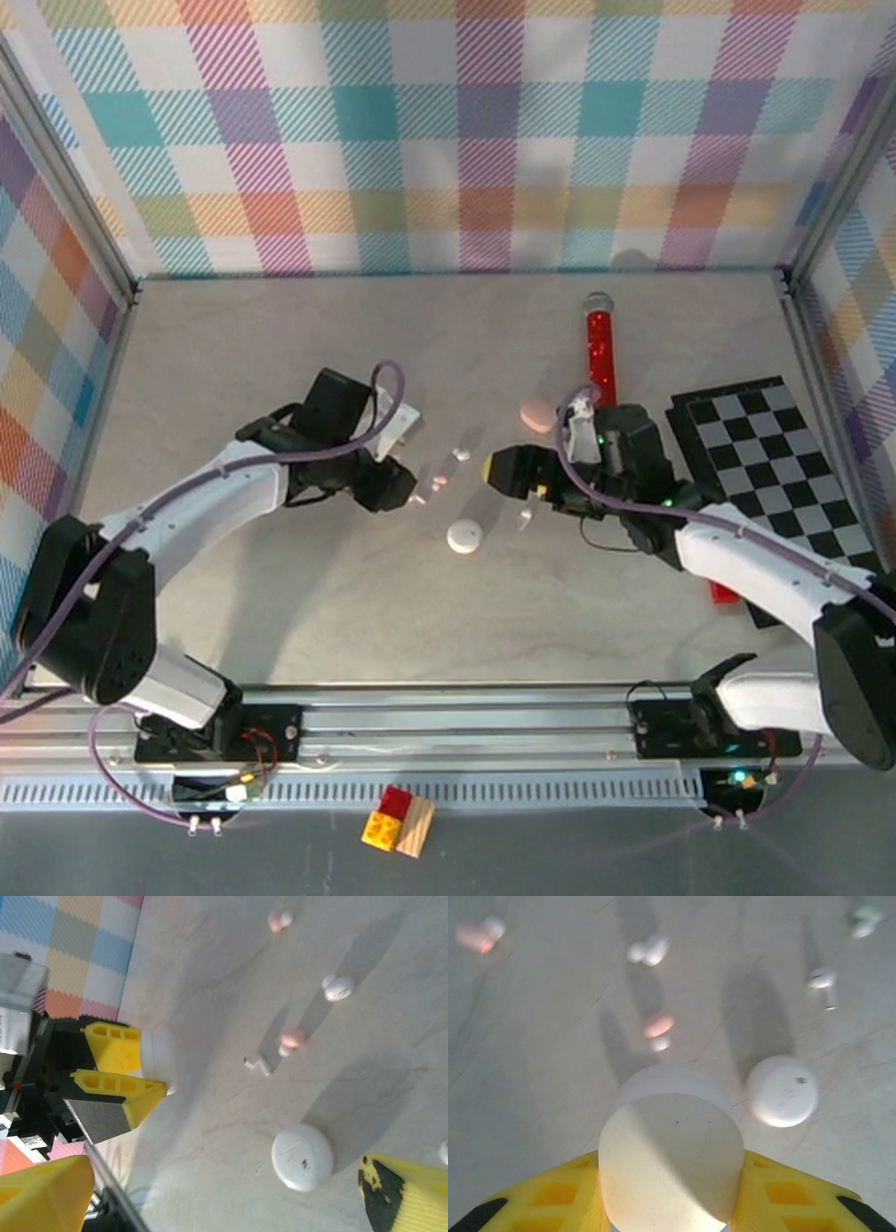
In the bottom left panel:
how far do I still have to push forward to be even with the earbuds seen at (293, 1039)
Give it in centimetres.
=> 15.3
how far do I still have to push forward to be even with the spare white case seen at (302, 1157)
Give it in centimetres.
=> 8.2
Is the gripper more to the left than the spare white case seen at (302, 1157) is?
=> Yes.
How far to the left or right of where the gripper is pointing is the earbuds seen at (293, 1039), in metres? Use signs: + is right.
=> 0.059
